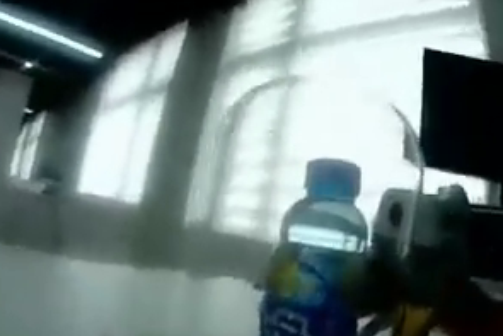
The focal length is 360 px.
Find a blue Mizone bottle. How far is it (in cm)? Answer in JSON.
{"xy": [306, 316], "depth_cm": 21.1}
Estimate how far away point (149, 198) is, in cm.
279.9
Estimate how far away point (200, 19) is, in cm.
301.4
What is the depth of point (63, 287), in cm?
60.0
